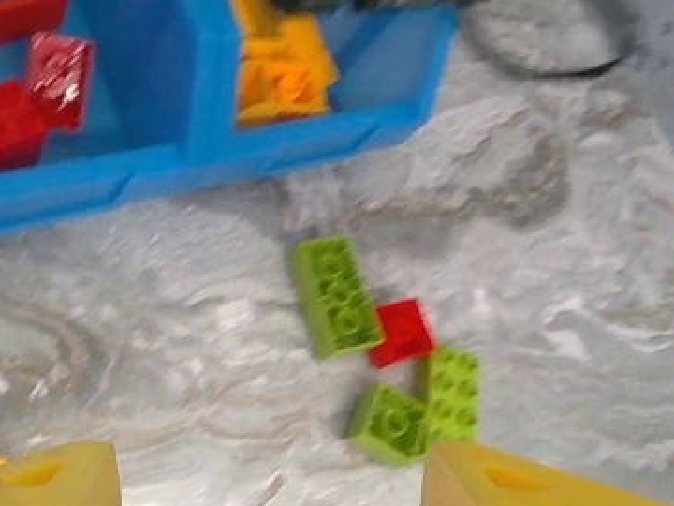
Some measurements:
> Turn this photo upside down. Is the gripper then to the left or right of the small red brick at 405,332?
right
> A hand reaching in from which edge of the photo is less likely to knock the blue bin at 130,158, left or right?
right
